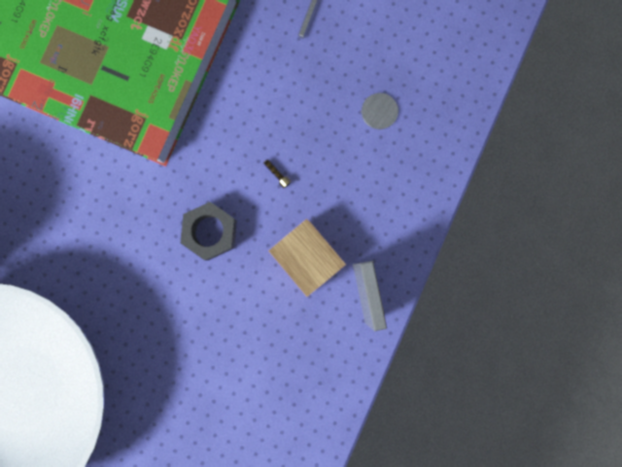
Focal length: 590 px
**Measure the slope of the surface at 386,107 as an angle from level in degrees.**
0 degrees

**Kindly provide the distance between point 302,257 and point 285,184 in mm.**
52 mm

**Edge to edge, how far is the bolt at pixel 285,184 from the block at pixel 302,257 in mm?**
26 mm

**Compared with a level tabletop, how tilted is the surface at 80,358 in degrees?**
44 degrees

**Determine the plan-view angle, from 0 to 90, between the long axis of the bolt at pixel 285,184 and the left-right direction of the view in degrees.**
47 degrees

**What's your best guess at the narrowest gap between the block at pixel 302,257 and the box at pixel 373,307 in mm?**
6 mm

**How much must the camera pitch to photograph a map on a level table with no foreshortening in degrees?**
4 degrees

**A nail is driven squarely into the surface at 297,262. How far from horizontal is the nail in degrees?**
90 degrees

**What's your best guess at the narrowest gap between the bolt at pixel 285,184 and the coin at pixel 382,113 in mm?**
62 mm

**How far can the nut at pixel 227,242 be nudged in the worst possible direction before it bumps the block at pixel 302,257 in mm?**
24 mm

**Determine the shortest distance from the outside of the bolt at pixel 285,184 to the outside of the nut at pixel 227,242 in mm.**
36 mm

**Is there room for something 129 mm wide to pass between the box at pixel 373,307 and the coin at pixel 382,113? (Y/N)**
N

